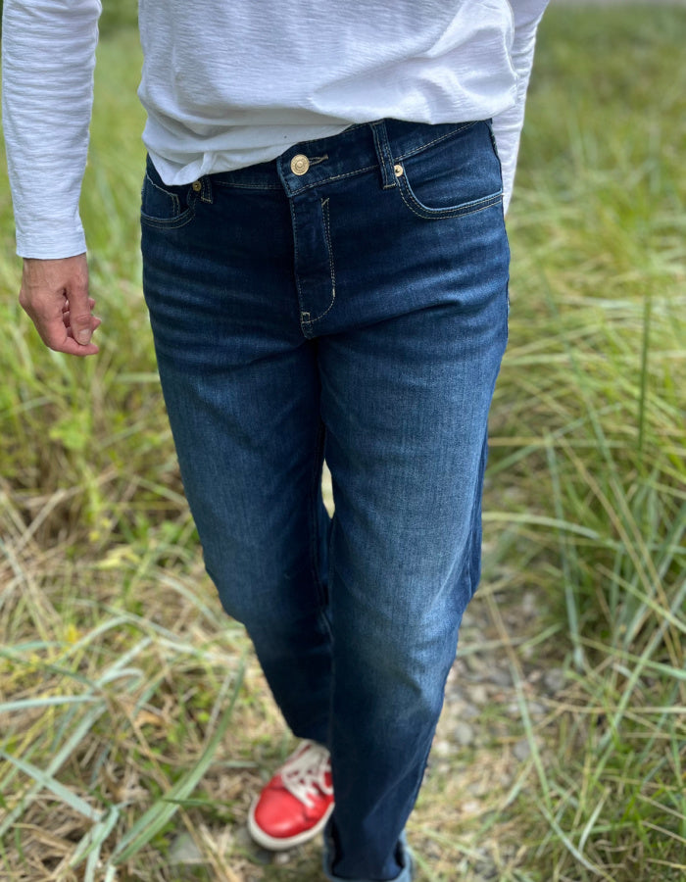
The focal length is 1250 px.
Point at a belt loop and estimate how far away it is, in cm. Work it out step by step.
Position in the image: (383, 154)
Edge pixels: (377, 121), (390, 187)
Size in pixels = sqrt((390 - 377)**2 + (187 - 121)**2) = 67 px
Physical size ~ 6.6 cm
Distance from the camera = focal length * physical size / size in pixels = 1250 * 6.6 / 67 = 123.1 cm
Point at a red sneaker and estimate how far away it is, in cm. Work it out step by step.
Position in the image: (294, 800)
Edge pixels: (266, 848), (325, 748)
Size in pixels = sqrt((325 - 266)**2 + (848 - 748)**2) = 116 px
Physical size ~ 16.8 cm
Distance from the camera = focal length * physical size / size in pixels = 1250 * 16.8 / 116 = 181.0 cm
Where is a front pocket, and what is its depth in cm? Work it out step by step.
Position in the image: (452, 175)
Edge pixels: (401, 196), (497, 157)
Size in pixels = sqrt((497 - 401)**2 + (196 - 157)**2) = 104 px
Physical size ~ 10.4 cm
Distance from the camera = focal length * physical size / size in pixels = 1250 * 10.4 / 104 = 125.0 cm
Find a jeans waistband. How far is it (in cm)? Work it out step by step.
Position in the image: (340, 157)
Edge pixels: (205, 186), (475, 123)
Size in pixels = sqrt((475 - 205)**2 + (186 - 123)**2) = 277 px
Physical size ~ 27.1 cm
Distance from the camera = focal length * physical size / size in pixels = 1250 * 27.1 / 277 = 122.3 cm
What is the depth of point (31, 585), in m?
2.114
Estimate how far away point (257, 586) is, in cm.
152.5
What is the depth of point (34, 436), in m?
2.396
